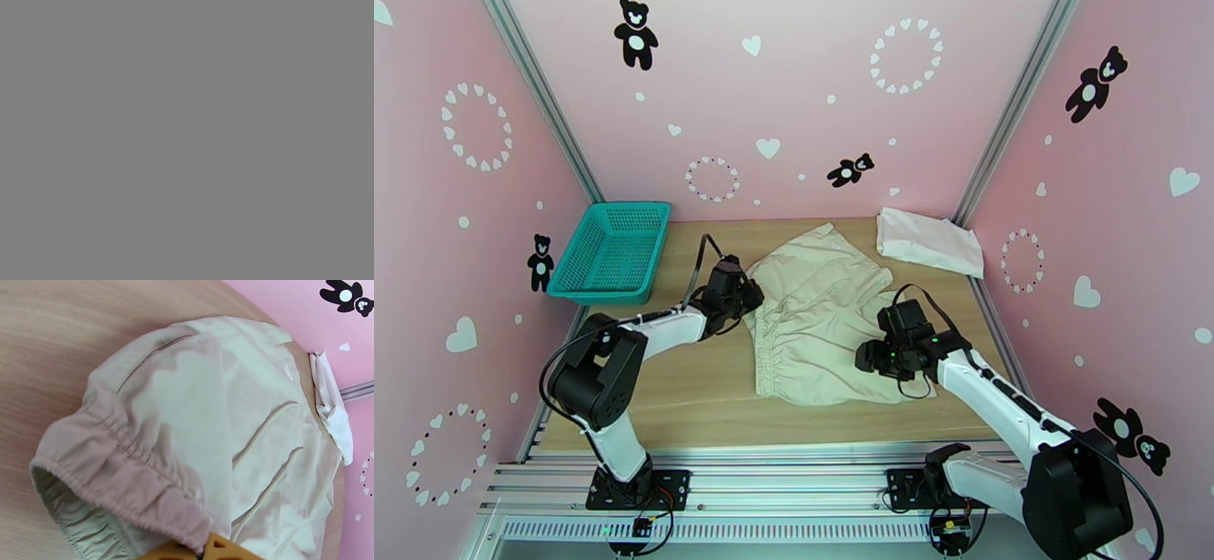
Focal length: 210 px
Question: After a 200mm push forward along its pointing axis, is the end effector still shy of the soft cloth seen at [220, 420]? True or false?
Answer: False.

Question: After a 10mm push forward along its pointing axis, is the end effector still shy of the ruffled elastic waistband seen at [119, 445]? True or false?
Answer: True.

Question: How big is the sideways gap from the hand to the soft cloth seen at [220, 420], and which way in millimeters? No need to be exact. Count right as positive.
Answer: 17

